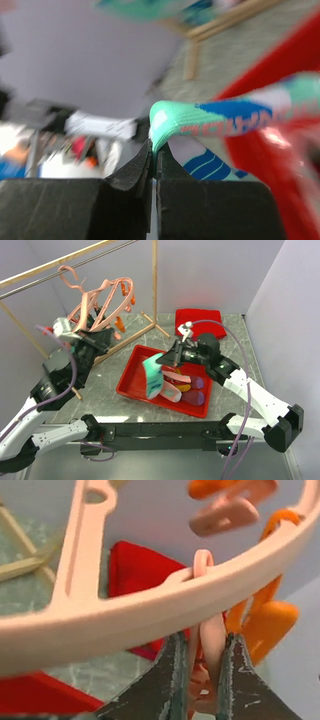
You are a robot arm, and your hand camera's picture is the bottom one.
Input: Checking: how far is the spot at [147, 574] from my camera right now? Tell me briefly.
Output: Roughly 32.3 inches.
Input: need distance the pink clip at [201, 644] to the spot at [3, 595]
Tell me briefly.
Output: roughly 23.2 inches
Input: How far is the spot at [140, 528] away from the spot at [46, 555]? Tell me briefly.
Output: Best guess: 8.3 inches.
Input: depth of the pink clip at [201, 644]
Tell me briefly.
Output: Maybe 5.1 inches.
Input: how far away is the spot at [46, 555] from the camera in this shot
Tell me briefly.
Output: Looks like 27.7 inches.
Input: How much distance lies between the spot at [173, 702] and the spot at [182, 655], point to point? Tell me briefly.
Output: Around 1.2 inches, point to point.
